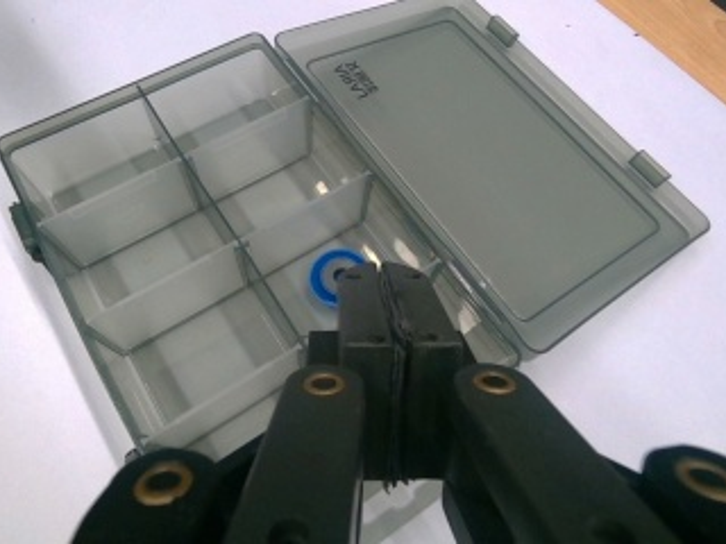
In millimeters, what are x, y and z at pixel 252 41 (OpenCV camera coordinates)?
(-53, -112, 235)

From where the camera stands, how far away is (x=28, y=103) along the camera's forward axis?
10.16 inches

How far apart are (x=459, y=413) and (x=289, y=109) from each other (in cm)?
18.4

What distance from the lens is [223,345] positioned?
0.215 meters

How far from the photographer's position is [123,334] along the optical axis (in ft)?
0.636

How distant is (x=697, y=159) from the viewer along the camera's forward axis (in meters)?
0.283

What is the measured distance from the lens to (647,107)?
295 mm

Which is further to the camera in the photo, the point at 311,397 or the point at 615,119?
the point at 615,119

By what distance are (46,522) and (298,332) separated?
0.122 metres

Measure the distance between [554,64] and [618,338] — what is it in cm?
17.0

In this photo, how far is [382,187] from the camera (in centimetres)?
21.1

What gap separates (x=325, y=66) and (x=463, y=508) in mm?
262

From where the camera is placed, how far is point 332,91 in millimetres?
274

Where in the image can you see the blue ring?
(334, 275)

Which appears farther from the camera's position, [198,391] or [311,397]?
[198,391]

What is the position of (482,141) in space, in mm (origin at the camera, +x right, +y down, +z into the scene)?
(65, -71, 274)

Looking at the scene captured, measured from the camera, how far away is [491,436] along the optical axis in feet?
0.202

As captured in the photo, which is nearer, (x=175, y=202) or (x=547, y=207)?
(x=175, y=202)
